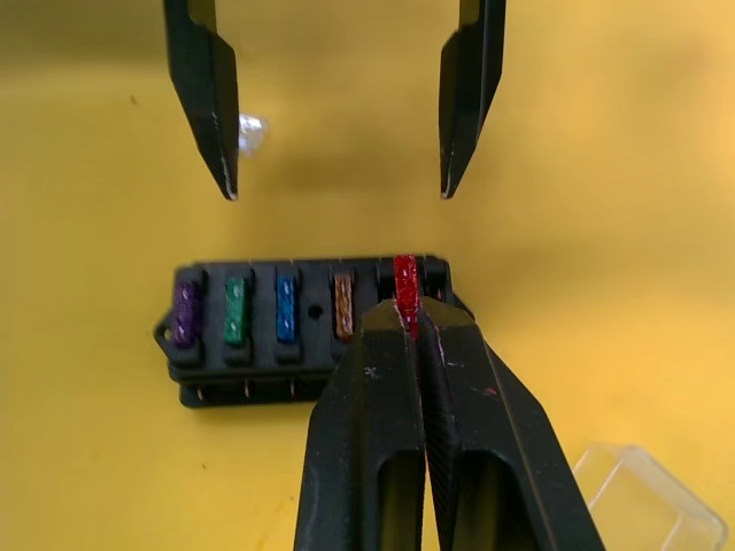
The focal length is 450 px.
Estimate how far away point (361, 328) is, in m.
0.077
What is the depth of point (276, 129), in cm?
19.8
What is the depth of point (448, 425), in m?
0.061
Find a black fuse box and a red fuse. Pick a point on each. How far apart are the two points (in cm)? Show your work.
Black fuse box: pixel (261, 370), depth ≈ 14.3 cm
Red fuse: pixel (404, 264), depth ≈ 10.2 cm
Difference across the image ≈ 5.3 cm
Depth difference = 14.3 - 10.2 = 4.1 cm
Distance = √(difference across the image² + depth difference²) = √(5.3² + 4.1²) = 6.7 cm
